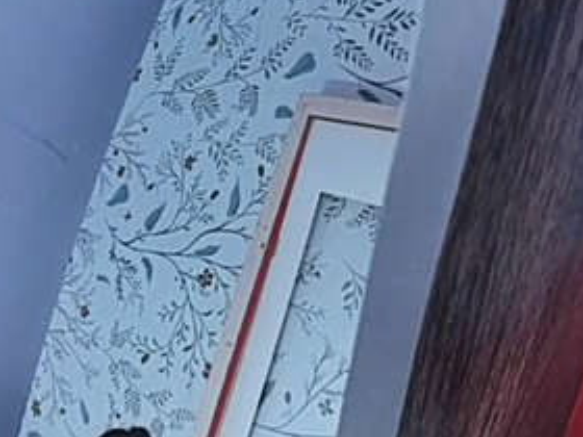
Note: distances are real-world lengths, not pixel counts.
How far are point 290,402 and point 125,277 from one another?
21.7 centimetres

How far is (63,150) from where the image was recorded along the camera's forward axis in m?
0.72

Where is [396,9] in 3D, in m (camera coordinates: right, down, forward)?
(0.076, -0.152, 0.499)

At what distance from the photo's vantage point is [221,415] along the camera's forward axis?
0.51 meters

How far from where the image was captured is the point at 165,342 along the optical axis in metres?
0.57

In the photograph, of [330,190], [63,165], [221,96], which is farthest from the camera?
[63,165]

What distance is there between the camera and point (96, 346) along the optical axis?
632mm

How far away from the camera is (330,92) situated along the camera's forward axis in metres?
0.52

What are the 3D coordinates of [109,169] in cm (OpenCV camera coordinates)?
(-17.7, -4.4, 67.7)

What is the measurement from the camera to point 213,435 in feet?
1.66

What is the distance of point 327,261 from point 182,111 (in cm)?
22.3

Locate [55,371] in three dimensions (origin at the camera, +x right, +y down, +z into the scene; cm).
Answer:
(-23.1, 15.4, 66.5)

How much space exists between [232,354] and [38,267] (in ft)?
1.05

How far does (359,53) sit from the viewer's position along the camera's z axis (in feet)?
1.69

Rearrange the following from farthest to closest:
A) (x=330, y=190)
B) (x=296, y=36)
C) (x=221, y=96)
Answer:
(x=221, y=96), (x=296, y=36), (x=330, y=190)

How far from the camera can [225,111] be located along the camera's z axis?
58.9cm

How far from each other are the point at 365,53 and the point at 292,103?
71mm

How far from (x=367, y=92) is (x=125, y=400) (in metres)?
0.33

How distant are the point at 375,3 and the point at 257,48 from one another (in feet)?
0.39

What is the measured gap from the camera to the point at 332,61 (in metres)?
0.53

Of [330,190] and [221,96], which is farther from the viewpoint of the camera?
[221,96]

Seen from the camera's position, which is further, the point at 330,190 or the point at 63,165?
the point at 63,165
